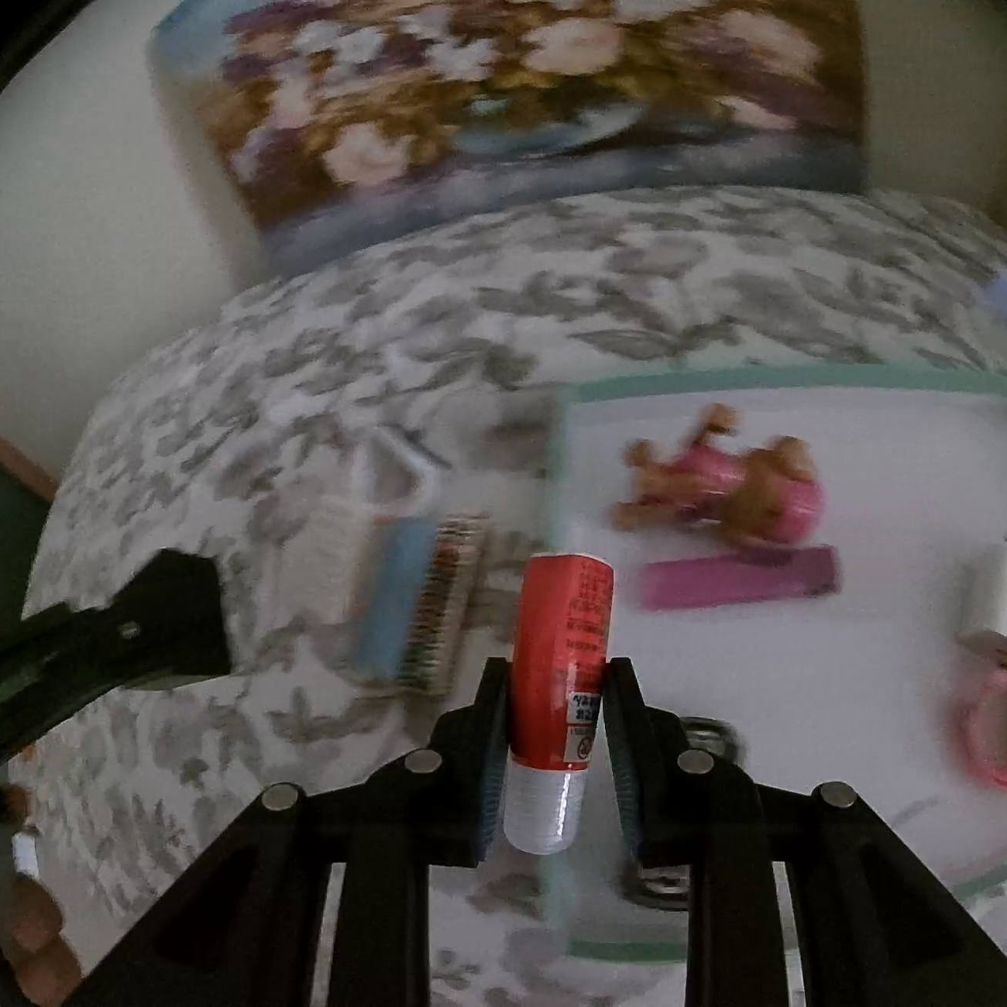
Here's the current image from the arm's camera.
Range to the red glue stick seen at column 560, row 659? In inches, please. Around 4.1 inches.
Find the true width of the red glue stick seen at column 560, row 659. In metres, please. Around 0.021 metres.
